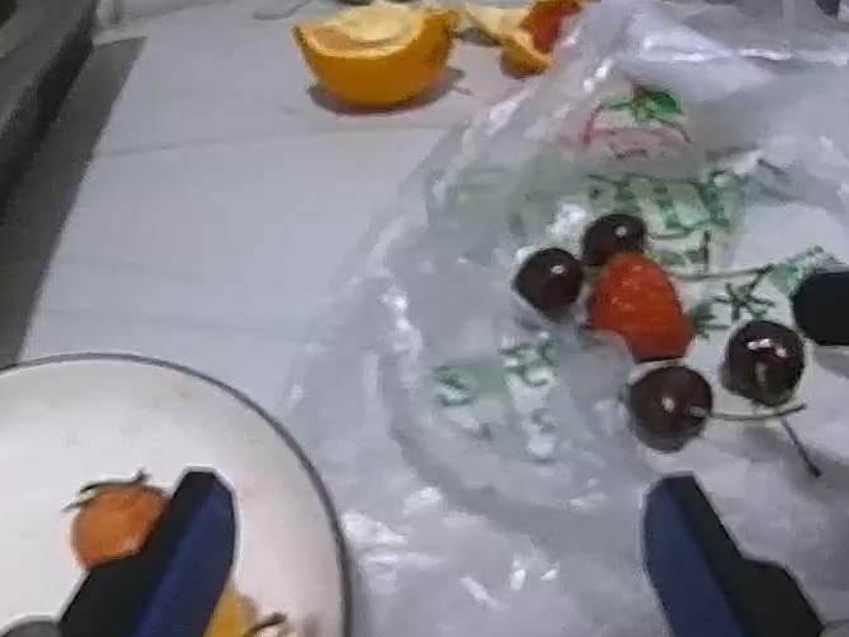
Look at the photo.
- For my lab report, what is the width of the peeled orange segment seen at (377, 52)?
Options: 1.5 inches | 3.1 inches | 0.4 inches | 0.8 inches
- 3.1 inches
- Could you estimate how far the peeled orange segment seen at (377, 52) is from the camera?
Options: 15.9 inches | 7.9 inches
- 15.9 inches
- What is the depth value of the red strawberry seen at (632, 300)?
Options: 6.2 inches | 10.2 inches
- 10.2 inches
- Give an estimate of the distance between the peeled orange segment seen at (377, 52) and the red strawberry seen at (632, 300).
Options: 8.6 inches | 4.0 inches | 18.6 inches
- 8.6 inches
